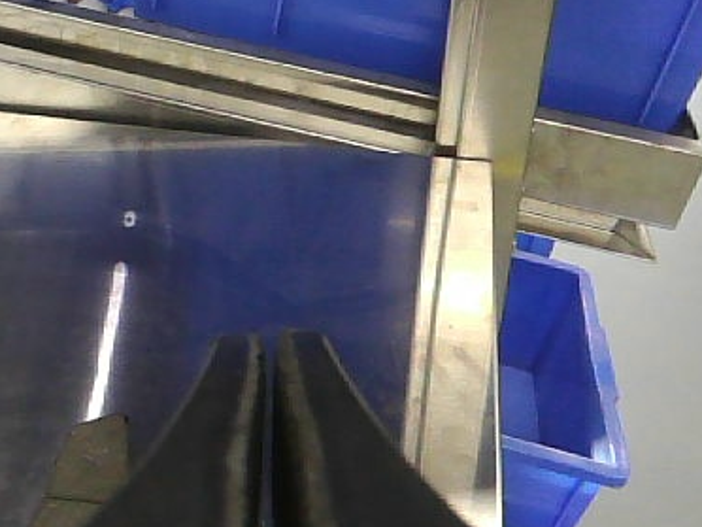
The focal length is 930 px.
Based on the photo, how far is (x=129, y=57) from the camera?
0.698 meters

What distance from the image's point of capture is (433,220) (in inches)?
23.57

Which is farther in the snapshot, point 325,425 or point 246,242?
point 246,242

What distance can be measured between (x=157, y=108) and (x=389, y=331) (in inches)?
11.05

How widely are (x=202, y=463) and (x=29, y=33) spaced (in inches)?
26.69

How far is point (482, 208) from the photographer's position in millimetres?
612

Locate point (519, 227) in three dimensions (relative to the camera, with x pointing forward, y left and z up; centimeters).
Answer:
(75.0, -13.2, 2.9)

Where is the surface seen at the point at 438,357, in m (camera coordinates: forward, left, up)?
(0.498, -0.045, -0.048)

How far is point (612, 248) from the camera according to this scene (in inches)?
30.40

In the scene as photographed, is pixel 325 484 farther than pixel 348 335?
No

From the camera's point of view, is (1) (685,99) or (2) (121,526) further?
(1) (685,99)

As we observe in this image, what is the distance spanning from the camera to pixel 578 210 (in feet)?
2.455

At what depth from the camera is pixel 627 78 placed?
0.710 meters

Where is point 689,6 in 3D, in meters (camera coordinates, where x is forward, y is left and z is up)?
(0.671, -0.238, 0.182)

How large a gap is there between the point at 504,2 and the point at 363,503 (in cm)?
54.9

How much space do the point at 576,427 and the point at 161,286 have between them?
2.614 ft

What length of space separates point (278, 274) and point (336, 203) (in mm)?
85

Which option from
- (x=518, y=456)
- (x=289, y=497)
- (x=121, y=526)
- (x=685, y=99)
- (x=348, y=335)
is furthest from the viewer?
(x=518, y=456)

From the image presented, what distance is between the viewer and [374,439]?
9.3 cm

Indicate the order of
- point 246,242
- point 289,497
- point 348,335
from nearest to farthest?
point 289,497 → point 348,335 → point 246,242

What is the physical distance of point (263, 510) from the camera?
0.379ft

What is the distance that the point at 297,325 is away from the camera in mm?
510

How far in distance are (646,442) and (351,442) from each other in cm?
143.2
